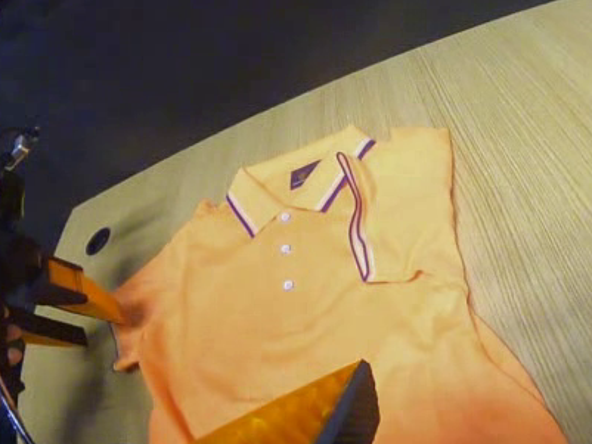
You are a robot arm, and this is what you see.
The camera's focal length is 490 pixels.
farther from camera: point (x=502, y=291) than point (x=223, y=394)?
No
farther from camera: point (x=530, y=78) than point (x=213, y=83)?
No
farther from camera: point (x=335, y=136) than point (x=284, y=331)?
Yes
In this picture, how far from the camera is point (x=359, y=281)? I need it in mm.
351mm
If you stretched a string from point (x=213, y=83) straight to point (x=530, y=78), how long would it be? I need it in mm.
406mm
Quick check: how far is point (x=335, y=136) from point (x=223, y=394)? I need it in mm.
309mm
